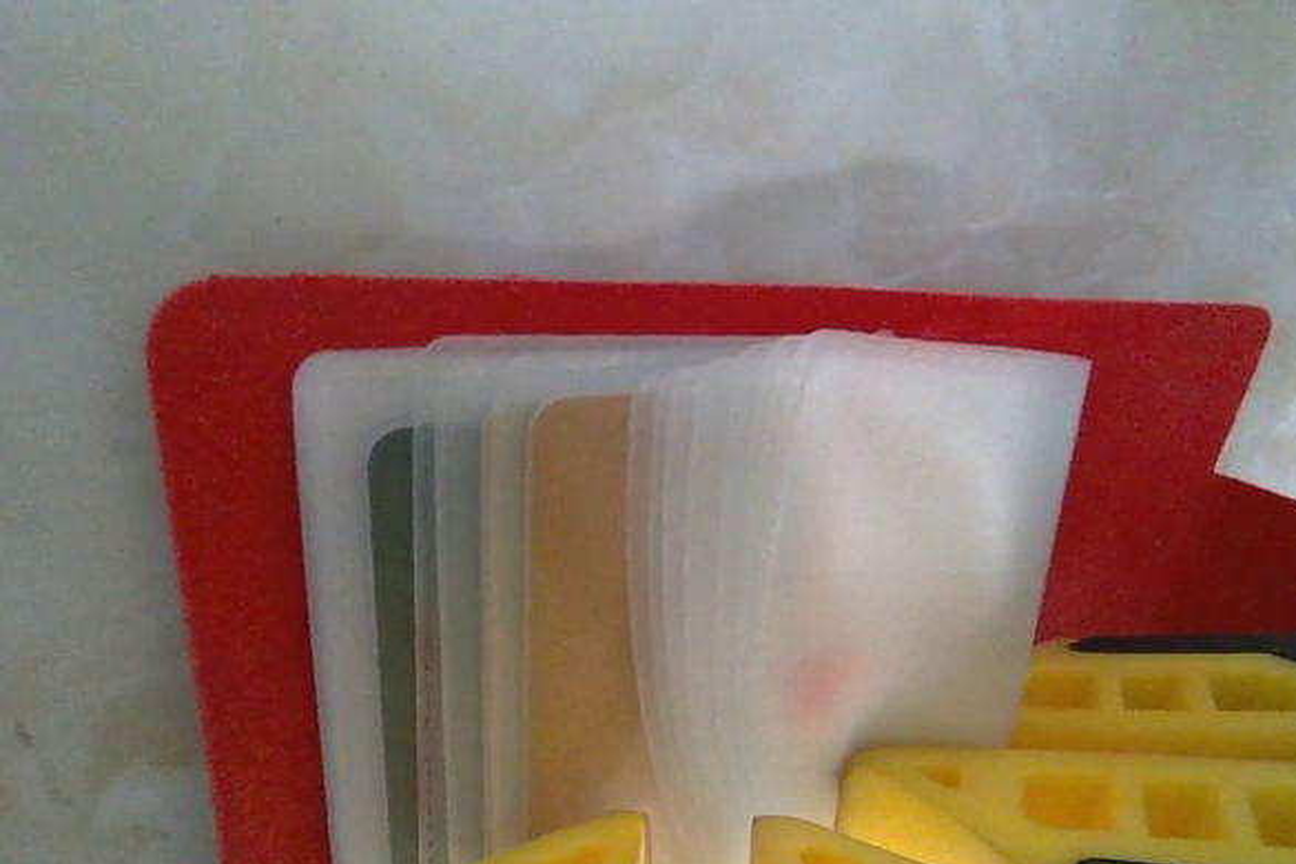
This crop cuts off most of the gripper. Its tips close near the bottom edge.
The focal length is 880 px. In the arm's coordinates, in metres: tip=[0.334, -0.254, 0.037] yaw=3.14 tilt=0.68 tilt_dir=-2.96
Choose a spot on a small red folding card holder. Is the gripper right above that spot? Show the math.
Small red folding card holder: at (1168, 543)
Going straight down, the gripper lands at: (672, 831)
Offset right in the picture ≈ 0.128 m
Offset up in the picture ≈ 0.004 m
Picture right, in the arm's axes = (cos(yaw), sin(yaw)) = (cos(3.14), sin(3.14)) = (-1.000, 0.002)
Picture up, in the arm's axes = (-sin(yaw), cos(yaw)) = (-0.002, -1.000)
Move = offset right × picture right + offset up × picture up = 0.128 × (-1.000, 0.002) + 0.004 × (-0.002, -1.000) = (-0.128, -0.004) m
New position = tip + move = (0.334, -0.254) + (-0.128, -0.004) = (0.206, -0.258) m
Distance to move = √((-0.128)² + (-0.004)²) = 0.128 m
Lined up (within 0.02 m)? 0.128 ≥ 0.02, so no
